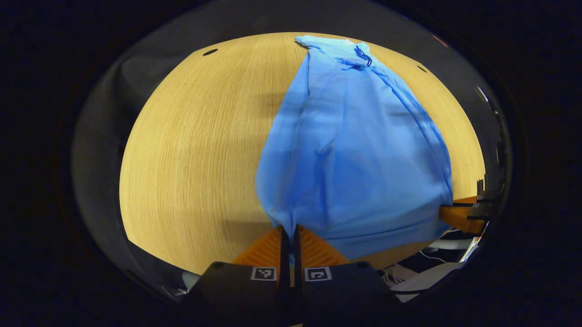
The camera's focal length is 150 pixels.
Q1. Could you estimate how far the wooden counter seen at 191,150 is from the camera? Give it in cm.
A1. 16.5 centimeters.

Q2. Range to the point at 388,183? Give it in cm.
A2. 14.7 centimeters.

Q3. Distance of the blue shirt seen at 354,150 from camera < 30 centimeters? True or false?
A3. True.

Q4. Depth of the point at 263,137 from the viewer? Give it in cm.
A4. 17.2 centimeters.

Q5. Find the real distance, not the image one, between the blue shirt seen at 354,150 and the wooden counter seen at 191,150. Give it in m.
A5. 0.213 meters.

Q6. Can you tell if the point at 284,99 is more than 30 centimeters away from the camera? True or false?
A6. False.

